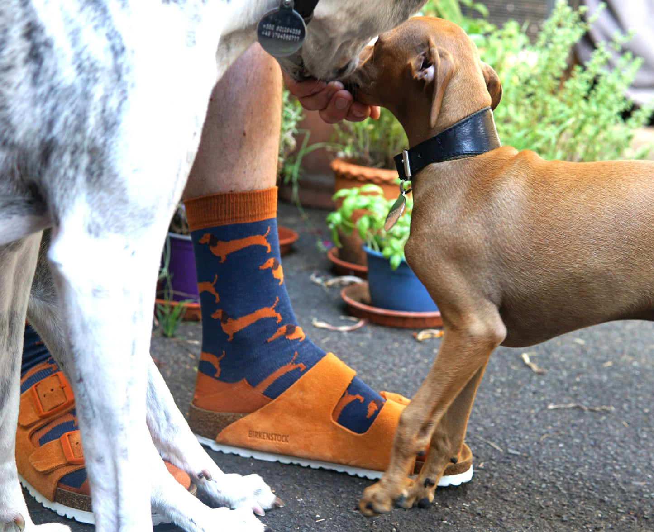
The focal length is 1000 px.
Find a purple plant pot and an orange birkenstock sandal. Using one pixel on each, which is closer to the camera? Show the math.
Purple plant pot: at (181, 267), depth ≈ 127.2 cm
Orange birkenstock sandal: at (314, 429), depth ≈ 96.8 cm
Compare the depths: 96.8 < 127.2
Answer: orange birkenstock sandal
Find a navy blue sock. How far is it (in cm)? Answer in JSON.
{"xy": [252, 311], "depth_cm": 98.2}
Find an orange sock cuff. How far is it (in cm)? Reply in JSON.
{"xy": [231, 208], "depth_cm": 96.2}
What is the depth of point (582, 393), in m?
1.169
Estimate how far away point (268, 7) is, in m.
0.757
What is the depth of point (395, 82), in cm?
96.5
